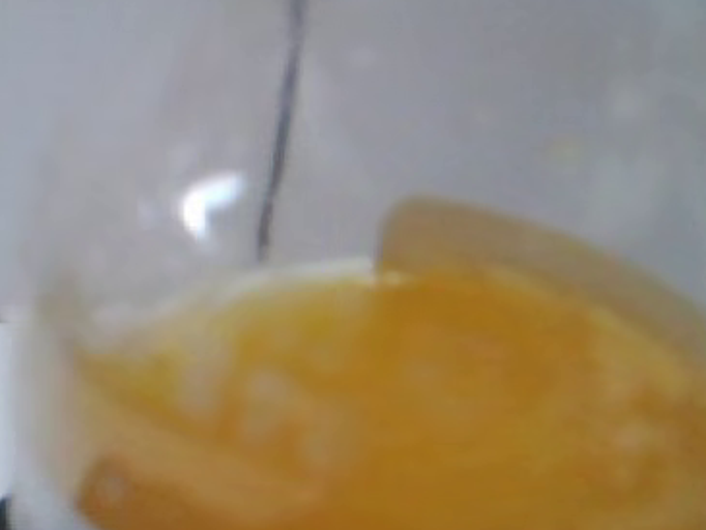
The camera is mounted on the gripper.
- point (130,287) depth (from camera) (metres): 0.270
- point (275,39) depth (from camera) (metres): 0.248
- point (238,51) depth (from camera) (metres): 0.247
